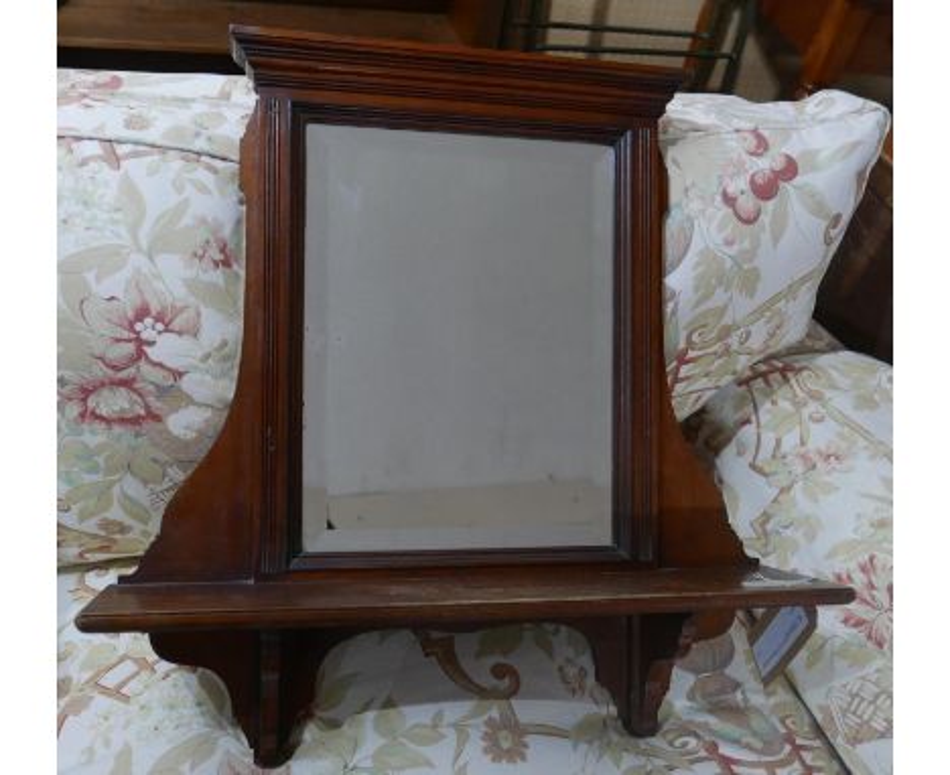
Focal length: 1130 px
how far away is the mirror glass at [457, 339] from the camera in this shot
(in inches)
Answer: 41.7 inches
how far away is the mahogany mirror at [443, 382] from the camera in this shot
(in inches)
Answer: 41.5 inches
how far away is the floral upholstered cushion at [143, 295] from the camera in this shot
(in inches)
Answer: 41.3 inches
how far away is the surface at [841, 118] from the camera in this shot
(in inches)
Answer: 46.1 inches
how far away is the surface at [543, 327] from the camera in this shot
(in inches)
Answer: 42.4 inches
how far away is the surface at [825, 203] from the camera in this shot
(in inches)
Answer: 45.3 inches
